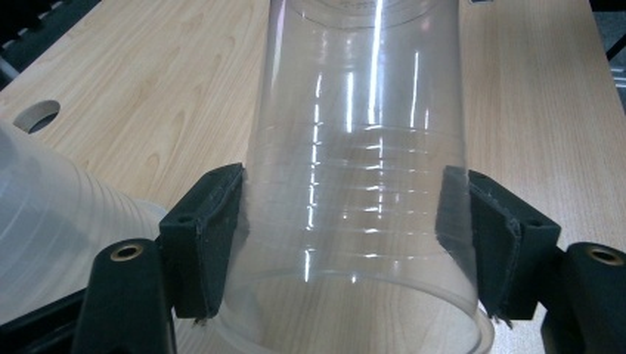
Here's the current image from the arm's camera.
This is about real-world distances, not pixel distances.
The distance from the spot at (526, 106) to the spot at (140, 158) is 12.3in.
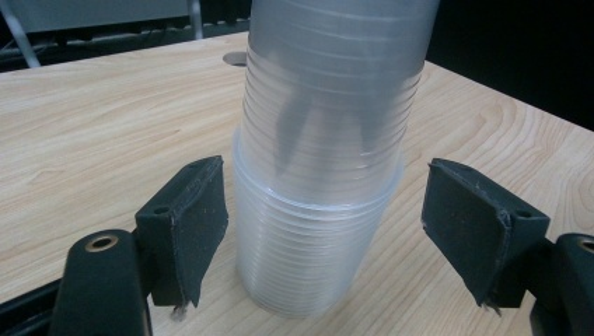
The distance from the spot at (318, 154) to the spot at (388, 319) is 4.7in.
